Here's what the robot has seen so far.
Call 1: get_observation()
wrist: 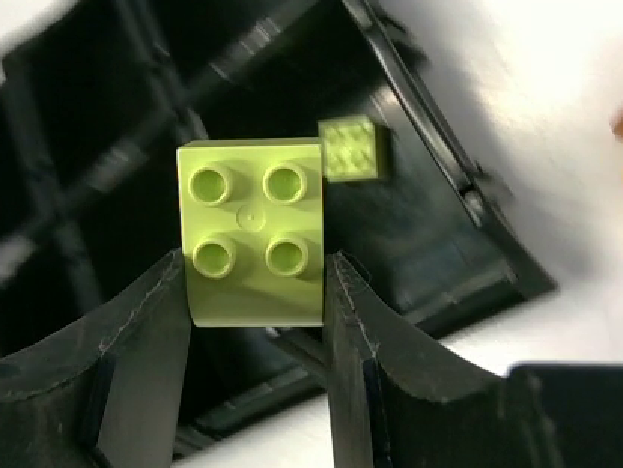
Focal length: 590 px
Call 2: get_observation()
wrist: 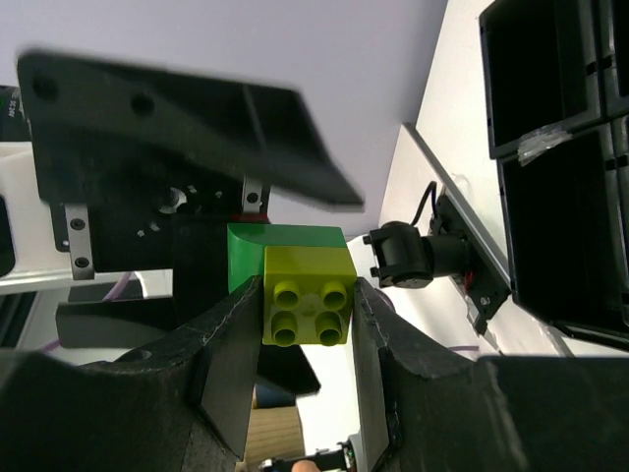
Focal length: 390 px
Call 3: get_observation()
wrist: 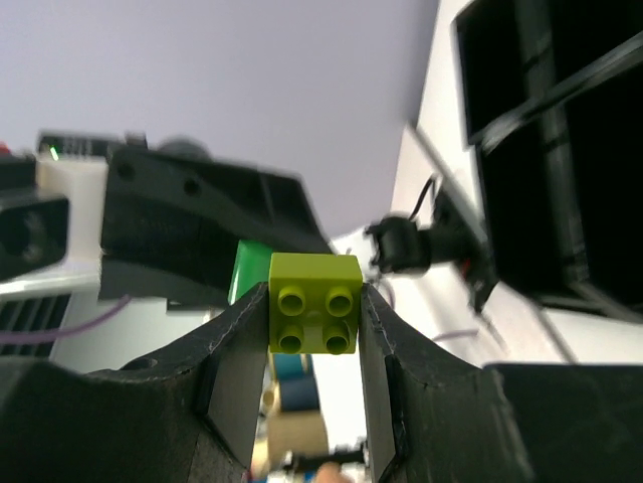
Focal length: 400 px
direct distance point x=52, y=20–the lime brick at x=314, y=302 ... 26.4 inches
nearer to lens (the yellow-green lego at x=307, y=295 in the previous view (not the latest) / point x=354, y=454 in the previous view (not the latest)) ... the yellow-green lego at x=307, y=295 in the previous view (not the latest)
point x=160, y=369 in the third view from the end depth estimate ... 4.2 inches
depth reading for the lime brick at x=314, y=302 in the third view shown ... 5.5 inches
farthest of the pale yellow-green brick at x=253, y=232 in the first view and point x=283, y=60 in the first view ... point x=283, y=60 in the first view
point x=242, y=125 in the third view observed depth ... 28.8 inches
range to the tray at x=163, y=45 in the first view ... 12.9 inches
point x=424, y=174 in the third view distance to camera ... 28.7 inches
